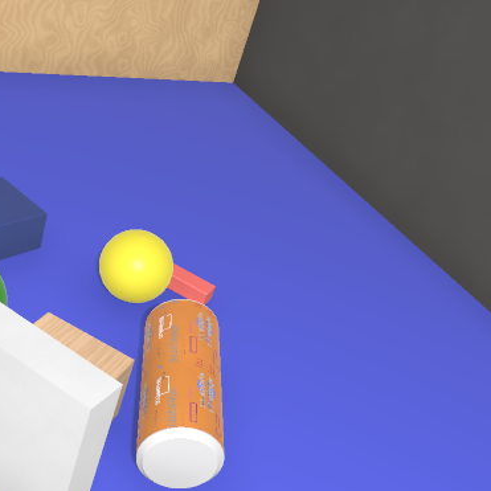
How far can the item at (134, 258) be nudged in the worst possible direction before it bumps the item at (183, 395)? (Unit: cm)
3.1
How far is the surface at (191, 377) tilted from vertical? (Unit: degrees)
89
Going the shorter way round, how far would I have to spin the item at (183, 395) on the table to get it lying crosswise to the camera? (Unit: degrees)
87
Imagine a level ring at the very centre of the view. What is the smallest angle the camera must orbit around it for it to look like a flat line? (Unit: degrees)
30
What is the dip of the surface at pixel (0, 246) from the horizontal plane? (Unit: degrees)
90
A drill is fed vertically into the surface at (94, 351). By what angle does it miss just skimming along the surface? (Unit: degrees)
90
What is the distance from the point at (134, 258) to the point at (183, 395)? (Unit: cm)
14.5
